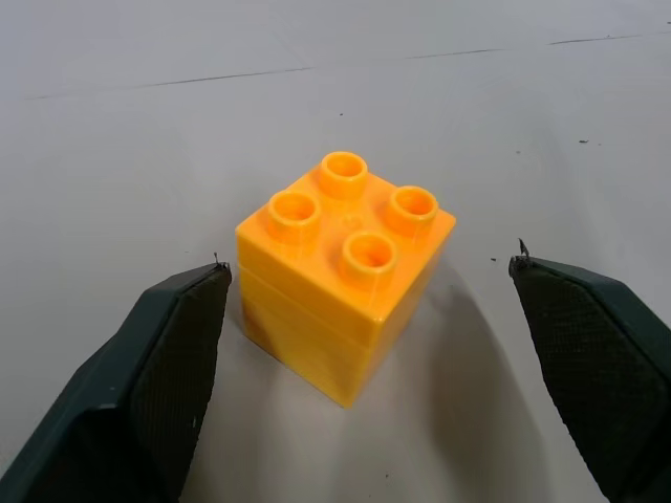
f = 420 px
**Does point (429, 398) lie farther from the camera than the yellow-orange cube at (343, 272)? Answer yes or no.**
Yes

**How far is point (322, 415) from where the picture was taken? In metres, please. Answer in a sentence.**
It's roughly 0.094 m from the lens.

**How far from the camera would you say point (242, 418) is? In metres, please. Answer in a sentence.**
I'd say 0.092 m.

